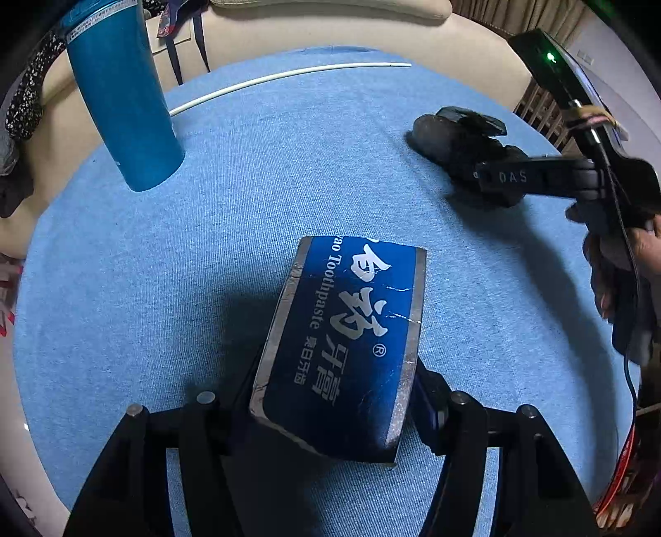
Measure the width of the blue toothpaste box from the image. Roughly is fine.
Answer: approx. 2 inches
What depth does the camera see the blue toothpaste box at? Roughly is fine.
Answer: approx. 3 inches
